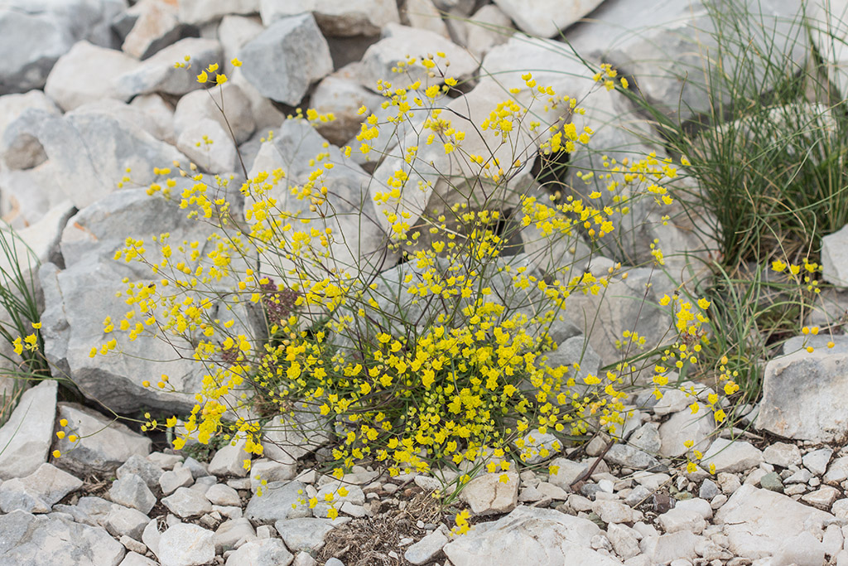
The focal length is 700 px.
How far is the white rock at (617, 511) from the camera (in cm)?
206.2
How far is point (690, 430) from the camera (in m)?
2.346
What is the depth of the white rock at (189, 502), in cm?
223.0
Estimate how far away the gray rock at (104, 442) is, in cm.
240.8
